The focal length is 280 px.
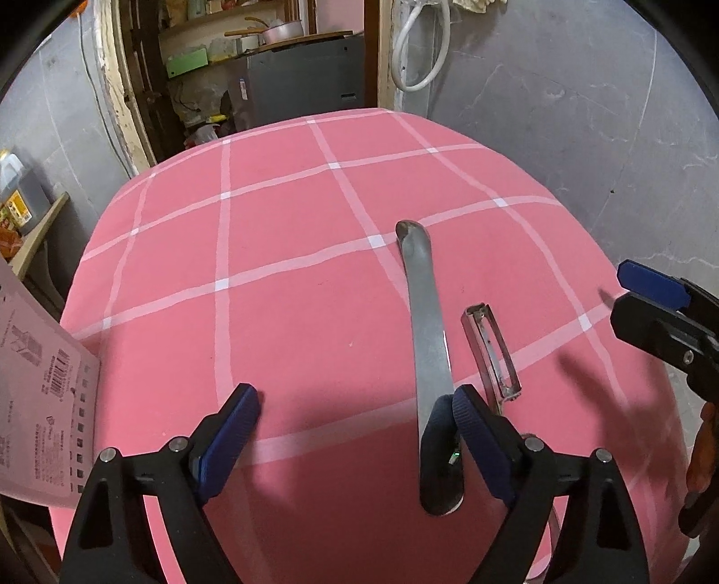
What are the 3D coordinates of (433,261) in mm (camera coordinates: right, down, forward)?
(46, -30, 156)

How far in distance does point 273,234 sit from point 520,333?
0.166 meters

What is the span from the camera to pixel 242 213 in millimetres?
195

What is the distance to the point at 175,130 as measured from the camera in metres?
0.970

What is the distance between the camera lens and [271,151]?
0.784 ft

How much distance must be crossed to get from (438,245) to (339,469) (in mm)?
136

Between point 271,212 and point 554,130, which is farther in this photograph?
point 554,130

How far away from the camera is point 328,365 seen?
0.411 feet

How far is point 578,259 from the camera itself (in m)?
0.154

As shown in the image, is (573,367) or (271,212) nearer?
(573,367)

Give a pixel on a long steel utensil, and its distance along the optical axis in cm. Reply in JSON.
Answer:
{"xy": [425, 324], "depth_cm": 13.3}

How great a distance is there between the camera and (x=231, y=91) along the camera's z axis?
0.895 meters

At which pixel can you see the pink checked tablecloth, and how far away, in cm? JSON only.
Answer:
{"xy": [288, 234], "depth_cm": 18.0}

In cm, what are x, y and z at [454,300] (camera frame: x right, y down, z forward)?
(5.3, -0.6, 14.1)

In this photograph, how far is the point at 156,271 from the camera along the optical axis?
16.6 cm

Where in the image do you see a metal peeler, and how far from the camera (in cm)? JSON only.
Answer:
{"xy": [492, 355], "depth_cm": 12.3}

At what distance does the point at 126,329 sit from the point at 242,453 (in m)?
0.123

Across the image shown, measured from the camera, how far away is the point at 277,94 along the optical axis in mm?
755

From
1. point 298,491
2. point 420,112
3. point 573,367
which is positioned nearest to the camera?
point 298,491

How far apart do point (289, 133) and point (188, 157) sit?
0.127 meters
